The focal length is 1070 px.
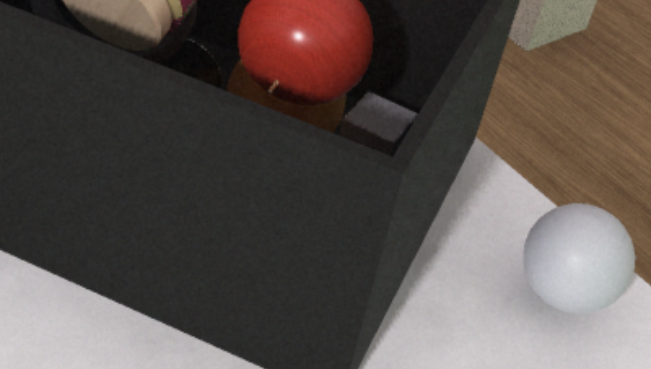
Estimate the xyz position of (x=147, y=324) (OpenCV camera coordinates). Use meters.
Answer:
(-0.100, 0.078, 0.609)

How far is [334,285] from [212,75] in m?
0.231

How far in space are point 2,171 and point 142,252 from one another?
0.293 feet

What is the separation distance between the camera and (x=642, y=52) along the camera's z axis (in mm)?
2381

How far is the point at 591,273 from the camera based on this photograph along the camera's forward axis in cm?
62.2

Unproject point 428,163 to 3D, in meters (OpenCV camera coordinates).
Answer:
(0.053, -0.011, 0.554)

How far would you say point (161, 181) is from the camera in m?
0.541

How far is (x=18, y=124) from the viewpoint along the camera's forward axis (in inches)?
22.01

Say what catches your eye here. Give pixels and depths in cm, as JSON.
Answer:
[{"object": "ball", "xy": [578, 259], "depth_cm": 62.2}]

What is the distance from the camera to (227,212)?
53.6 centimetres

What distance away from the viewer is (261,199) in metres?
0.521

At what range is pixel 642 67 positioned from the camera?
92.00 inches

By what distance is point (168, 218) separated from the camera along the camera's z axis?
55.6 centimetres
